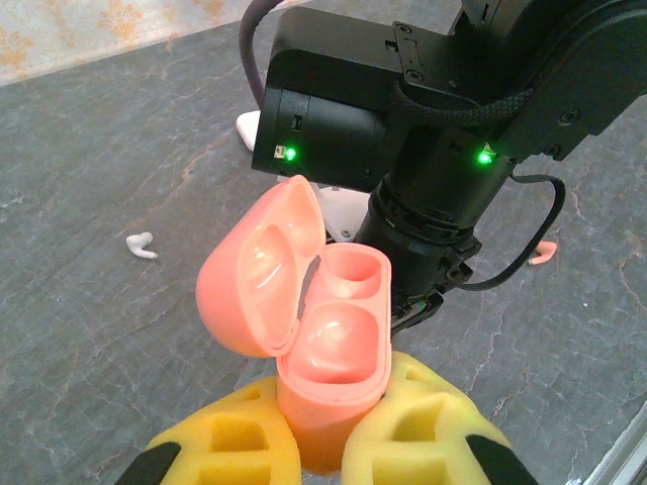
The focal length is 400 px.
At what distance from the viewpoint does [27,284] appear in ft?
1.11

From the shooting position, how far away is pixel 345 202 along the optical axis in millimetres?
278

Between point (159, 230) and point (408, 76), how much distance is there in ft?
0.99

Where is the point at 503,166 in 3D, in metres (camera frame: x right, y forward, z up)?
(0.082, 0.175, 0.034)

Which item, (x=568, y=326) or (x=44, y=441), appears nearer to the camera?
(x=44, y=441)

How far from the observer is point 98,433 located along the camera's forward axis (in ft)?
0.90

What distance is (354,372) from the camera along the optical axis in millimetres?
75

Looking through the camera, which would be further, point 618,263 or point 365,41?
point 618,263

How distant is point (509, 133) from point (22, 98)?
1.895 feet

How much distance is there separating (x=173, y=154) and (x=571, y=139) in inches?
15.77

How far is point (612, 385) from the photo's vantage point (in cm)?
31.3

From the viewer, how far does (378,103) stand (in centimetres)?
15.9

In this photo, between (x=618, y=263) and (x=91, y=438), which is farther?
(x=618, y=263)

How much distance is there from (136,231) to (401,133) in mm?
298

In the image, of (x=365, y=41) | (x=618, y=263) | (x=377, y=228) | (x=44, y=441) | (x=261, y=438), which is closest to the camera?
(x=261, y=438)

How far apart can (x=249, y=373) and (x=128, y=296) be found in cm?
12.6

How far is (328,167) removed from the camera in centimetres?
17.3

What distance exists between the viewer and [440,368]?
1.031ft

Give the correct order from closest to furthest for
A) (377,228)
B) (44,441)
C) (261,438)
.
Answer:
(261,438), (377,228), (44,441)

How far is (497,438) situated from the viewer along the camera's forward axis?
0.200ft

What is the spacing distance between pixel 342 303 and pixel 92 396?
0.929 feet

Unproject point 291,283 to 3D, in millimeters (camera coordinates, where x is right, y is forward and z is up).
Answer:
(-6, 85, -9)

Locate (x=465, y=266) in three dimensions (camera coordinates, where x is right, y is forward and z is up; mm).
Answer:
(99, 267, -15)
